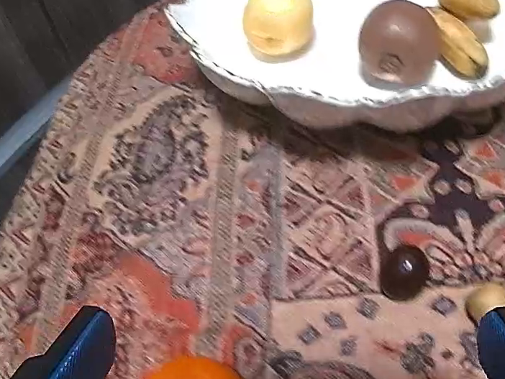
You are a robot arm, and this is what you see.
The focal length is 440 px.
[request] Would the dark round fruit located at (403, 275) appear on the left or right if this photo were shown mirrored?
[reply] left
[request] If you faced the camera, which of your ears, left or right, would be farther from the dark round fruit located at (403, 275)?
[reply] right
